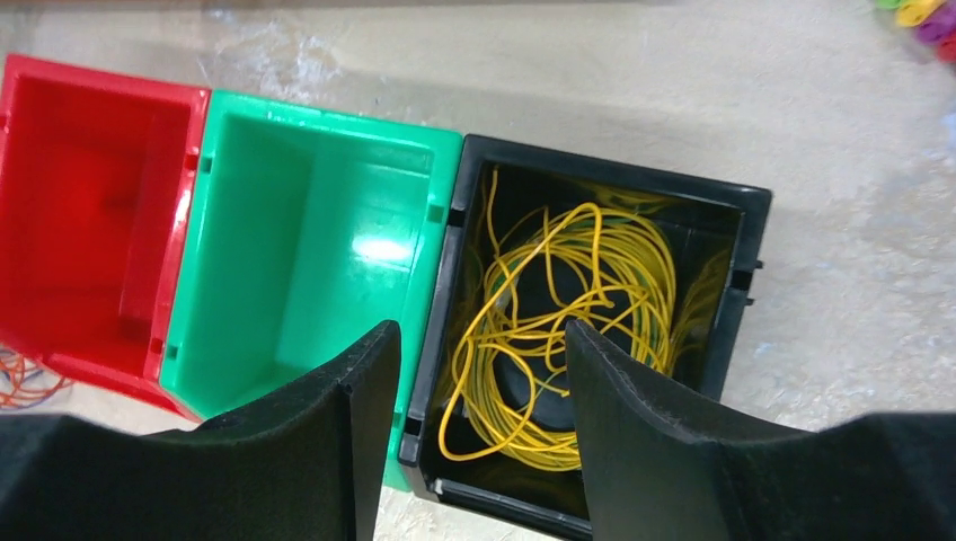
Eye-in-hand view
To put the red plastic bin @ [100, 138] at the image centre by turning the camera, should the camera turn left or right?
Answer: left
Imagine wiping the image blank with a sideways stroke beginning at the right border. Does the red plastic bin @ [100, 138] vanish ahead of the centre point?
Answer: no
